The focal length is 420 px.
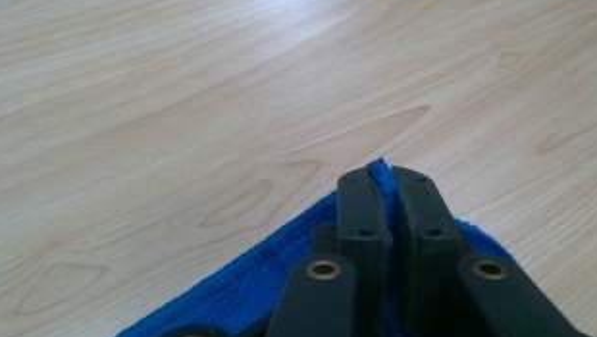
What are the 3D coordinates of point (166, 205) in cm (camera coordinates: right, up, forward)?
(-5.5, -1.6, 18.3)

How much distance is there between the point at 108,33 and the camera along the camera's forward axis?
233 millimetres

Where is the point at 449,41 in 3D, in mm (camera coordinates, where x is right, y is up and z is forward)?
(94, 79, 253)

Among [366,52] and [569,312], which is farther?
[366,52]

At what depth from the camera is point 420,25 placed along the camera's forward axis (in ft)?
0.847

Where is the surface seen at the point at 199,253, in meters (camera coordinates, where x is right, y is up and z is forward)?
(-0.040, -0.034, 0.173)

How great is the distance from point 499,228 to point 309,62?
0.433 ft

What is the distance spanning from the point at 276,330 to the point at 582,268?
18.3 centimetres

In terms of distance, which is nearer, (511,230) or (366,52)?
(511,230)

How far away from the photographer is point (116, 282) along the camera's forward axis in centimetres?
16.5

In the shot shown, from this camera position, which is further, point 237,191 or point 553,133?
point 553,133

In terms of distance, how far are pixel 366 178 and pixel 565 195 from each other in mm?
145

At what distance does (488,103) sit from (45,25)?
0.241 metres

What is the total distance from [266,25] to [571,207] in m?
0.191

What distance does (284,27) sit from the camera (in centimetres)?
24.7

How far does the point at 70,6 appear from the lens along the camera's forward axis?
0.240m

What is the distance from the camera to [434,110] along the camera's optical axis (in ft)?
0.729

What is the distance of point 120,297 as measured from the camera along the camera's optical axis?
0.531ft

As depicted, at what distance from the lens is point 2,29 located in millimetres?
228

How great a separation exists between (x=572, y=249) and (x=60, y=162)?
9.25 inches

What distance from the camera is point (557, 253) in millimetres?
183
